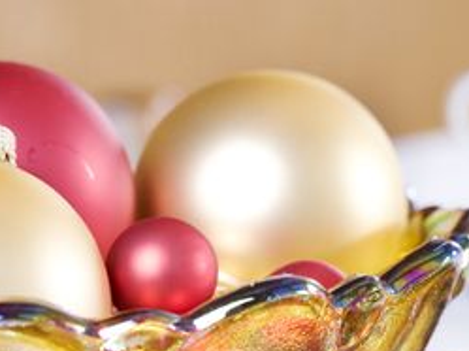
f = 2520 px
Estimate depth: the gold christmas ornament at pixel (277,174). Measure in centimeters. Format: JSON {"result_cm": 53}
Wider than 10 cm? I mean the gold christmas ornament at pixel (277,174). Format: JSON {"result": false}
